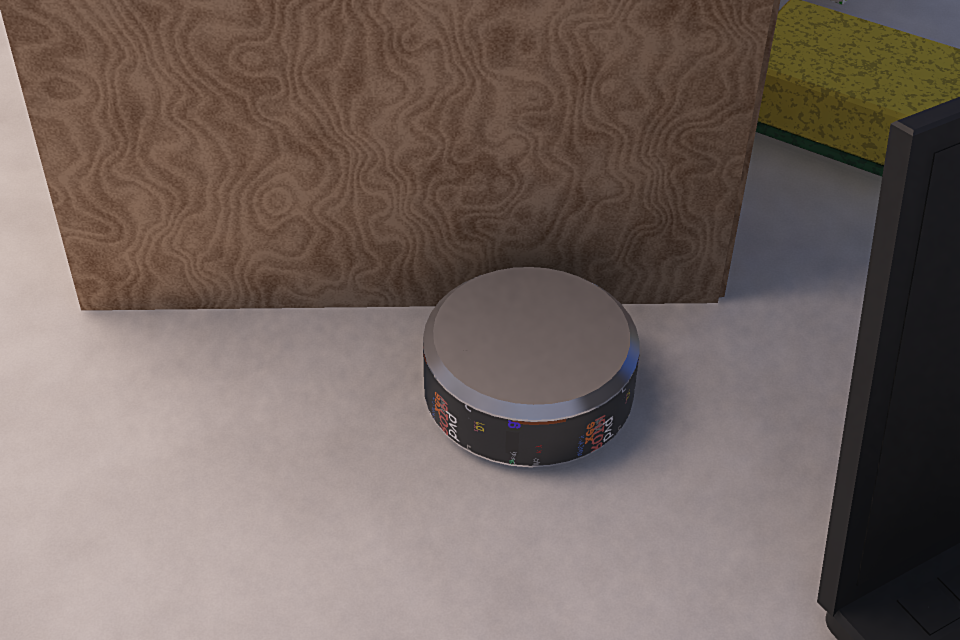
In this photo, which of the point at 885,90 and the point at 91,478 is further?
the point at 885,90

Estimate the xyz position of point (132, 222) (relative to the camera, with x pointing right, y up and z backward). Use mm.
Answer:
(-142, 40, -543)

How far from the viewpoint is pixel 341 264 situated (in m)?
0.562

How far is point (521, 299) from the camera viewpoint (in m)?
0.532

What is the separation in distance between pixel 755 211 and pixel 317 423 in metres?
0.239

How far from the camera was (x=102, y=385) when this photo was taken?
21.40 inches

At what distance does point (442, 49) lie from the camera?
491 mm

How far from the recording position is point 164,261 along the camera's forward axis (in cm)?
55.8

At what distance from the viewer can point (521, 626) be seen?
463mm

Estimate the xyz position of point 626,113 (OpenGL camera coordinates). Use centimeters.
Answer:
(5.7, 8.0, -51.3)

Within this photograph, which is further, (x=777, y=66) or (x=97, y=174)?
(x=777, y=66)

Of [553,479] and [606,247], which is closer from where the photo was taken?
[553,479]

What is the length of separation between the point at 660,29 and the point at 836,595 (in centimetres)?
21.0

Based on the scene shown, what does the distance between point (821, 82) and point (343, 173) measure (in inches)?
10.01

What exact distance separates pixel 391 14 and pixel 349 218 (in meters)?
0.097

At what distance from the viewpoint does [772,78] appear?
0.651 m

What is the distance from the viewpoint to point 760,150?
0.666m
